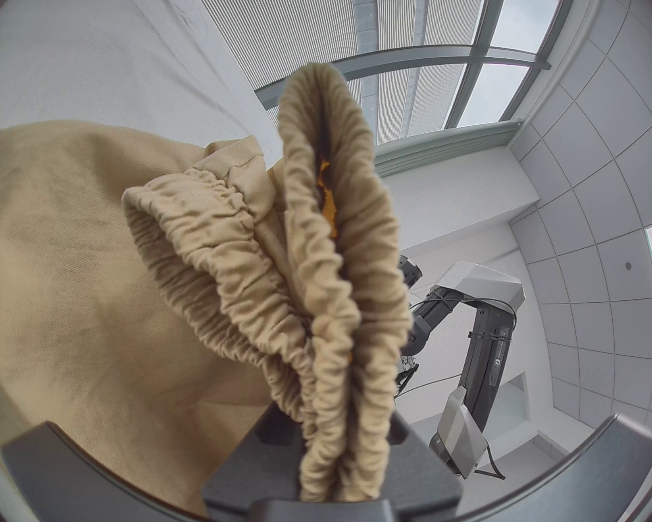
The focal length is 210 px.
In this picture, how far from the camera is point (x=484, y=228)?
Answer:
2.15 meters
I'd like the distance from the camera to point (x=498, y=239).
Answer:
2.32 meters
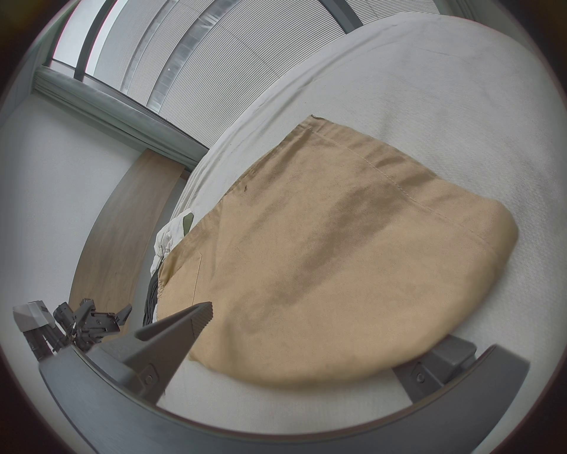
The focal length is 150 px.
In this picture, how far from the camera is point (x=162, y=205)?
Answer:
0.91 meters
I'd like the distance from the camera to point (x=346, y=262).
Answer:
0.08 meters
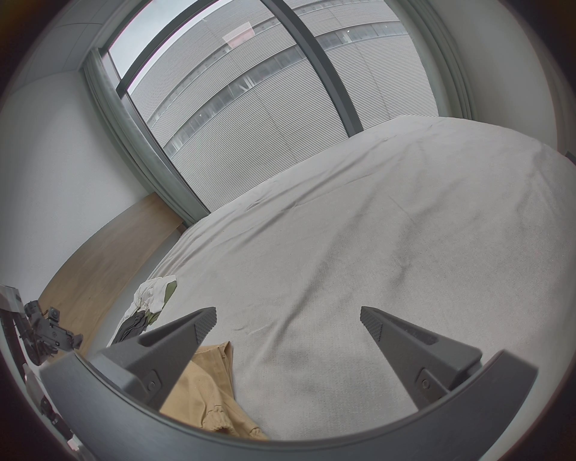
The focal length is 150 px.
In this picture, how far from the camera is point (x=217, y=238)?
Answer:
0.57 meters
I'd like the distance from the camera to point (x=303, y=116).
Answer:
0.91 meters
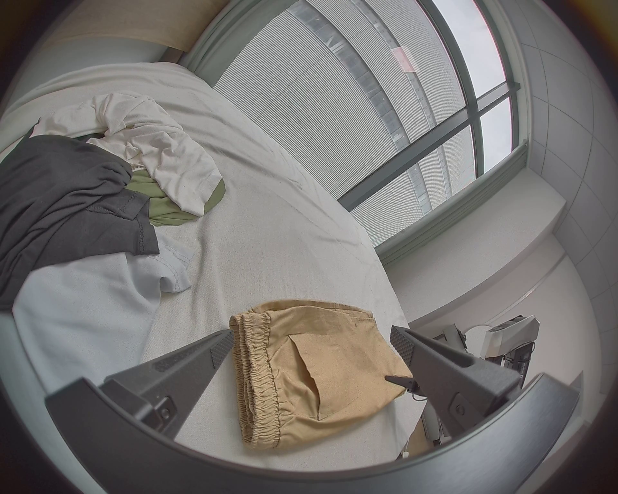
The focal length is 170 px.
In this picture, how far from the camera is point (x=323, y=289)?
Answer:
0.40 meters
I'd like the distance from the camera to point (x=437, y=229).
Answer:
1.62 meters
